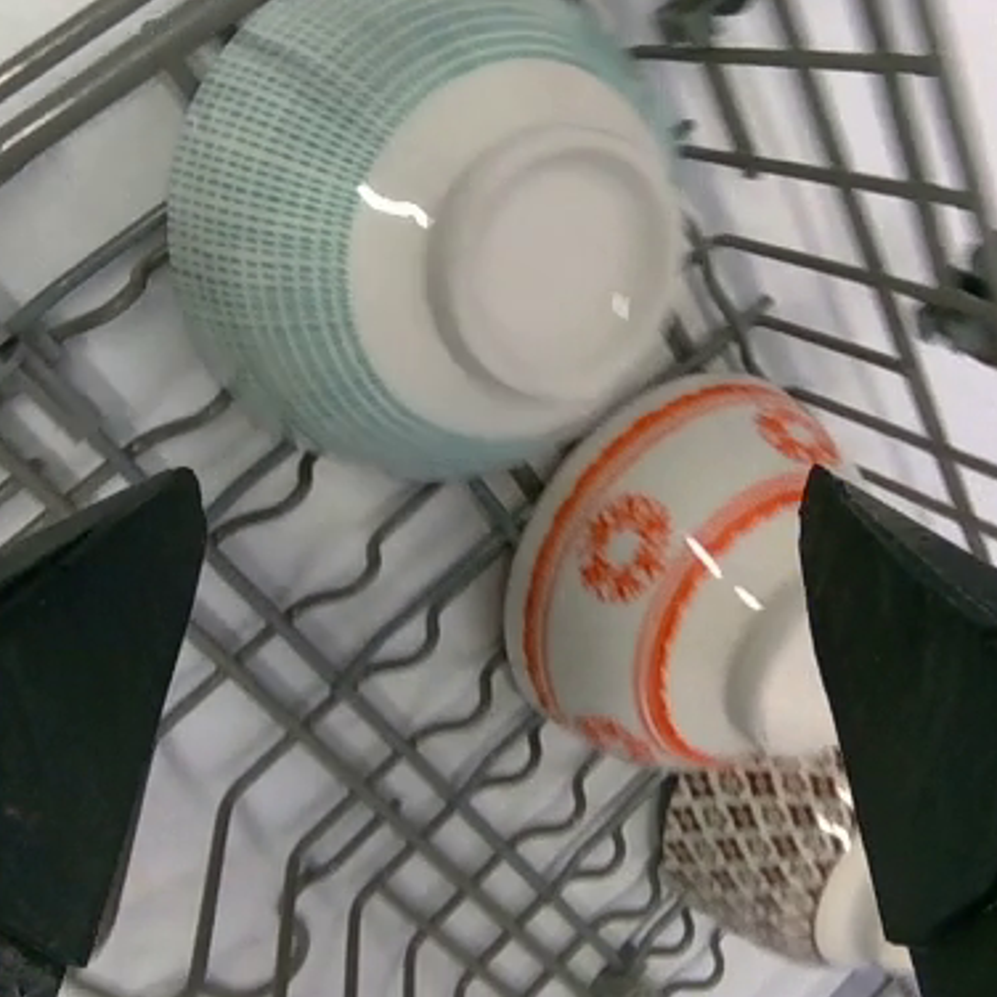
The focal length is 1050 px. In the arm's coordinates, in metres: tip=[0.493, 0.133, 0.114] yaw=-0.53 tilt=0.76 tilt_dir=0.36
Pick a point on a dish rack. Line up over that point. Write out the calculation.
Dish rack: pixel (372, 831)
Going straight down, the gripper lands at: (367, 402)
Gap right in the picture ≈ 0.012 m
Gap up in the picture ≈ -0.140 m
Picture right, in the arm's axes = (cos(yaw), sin(yaw)) = (cos(-0.53), sin(-0.53)) = (0.863, -0.506)
Picture up, in the arm's axes = (-sin(yaw), cos(yaw)) = (0.506, 0.863)
Move = gap right × picture right + gap up × picture up = 0.012 × (0.863, -0.506) + (-0.140) × (0.506, 0.863) = (-0.060, -0.127) m
New position = tip + move = (0.493, 0.133) + (-0.060, -0.127) = (0.433, 0.006) m
Length of the move = √((-0.060)² + (-0.127)²) = 0.140 m
Lined up to begin with (within 0.02 m)? 0.140 ≥ 0.02, so no
